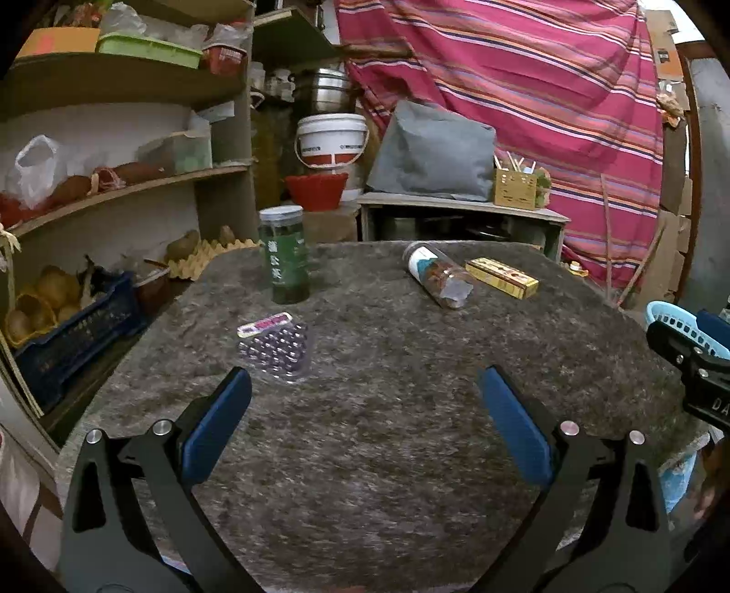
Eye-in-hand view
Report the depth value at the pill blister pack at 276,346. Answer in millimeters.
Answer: 281 millimeters
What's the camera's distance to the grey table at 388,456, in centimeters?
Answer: 17.4 centimeters
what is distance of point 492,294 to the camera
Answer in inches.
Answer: 15.5 inches
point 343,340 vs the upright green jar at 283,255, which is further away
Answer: The upright green jar at 283,255
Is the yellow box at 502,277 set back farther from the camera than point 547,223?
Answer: No
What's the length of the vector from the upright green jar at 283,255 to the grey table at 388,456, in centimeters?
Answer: 27.6 centimeters
